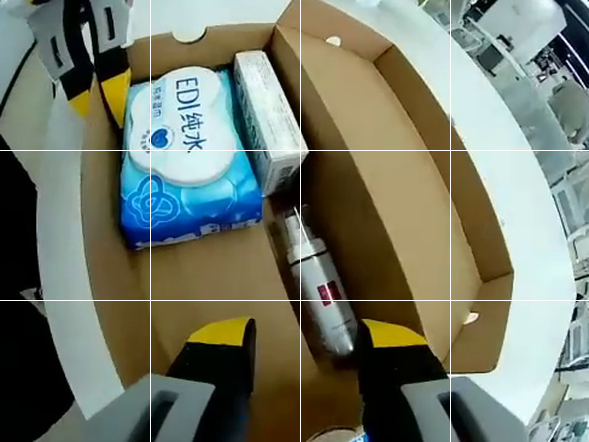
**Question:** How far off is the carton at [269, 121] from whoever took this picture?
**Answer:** approximately 6.7 inches

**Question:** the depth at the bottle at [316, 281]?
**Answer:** approximately 7.0 inches

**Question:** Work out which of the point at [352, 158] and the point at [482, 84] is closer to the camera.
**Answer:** the point at [352, 158]

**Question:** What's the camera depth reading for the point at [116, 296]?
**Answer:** approximately 4.4 inches

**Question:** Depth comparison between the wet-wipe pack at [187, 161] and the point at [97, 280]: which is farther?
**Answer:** the wet-wipe pack at [187, 161]

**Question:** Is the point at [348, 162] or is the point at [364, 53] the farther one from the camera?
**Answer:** the point at [364, 53]

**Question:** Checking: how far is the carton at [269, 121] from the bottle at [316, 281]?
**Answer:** approximately 4.7 inches

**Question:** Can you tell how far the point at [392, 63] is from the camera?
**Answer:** approximately 9.7 inches

